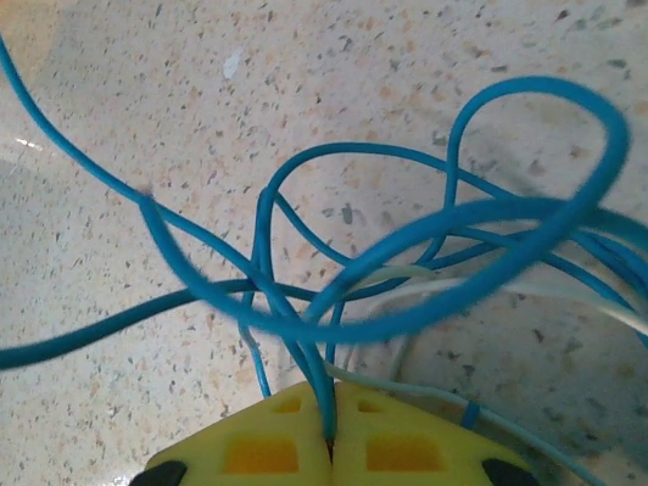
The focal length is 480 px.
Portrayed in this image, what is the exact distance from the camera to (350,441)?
0.228 feet

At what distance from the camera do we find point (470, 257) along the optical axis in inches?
3.50

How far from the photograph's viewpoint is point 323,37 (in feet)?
0.414

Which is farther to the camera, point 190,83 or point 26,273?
point 26,273

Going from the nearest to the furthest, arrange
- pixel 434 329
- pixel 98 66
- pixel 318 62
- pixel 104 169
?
pixel 434 329 → pixel 318 62 → pixel 104 169 → pixel 98 66

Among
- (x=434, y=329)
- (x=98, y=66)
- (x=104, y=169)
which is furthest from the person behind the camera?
(x=98, y=66)

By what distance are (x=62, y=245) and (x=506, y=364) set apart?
0.614 ft

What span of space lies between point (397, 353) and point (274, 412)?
0.029 metres

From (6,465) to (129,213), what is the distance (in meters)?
0.122

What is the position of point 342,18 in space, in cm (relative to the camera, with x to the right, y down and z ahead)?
(0.5, -5.9, 12.3)

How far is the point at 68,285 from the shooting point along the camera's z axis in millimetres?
192

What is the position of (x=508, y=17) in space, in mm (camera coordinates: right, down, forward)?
(37, -45, 94)

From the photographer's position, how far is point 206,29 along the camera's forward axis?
0.163 meters

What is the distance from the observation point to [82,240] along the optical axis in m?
0.192

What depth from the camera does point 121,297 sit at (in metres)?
0.166

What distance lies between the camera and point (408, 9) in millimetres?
110

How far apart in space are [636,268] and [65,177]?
0.220m

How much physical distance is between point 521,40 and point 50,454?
20.1 cm

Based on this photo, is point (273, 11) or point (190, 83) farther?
point (190, 83)

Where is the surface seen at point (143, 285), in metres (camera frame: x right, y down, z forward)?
(-0.060, 0.014, 0.158)

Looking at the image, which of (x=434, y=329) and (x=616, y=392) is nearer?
(x=616, y=392)

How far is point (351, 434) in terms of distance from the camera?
7.1cm
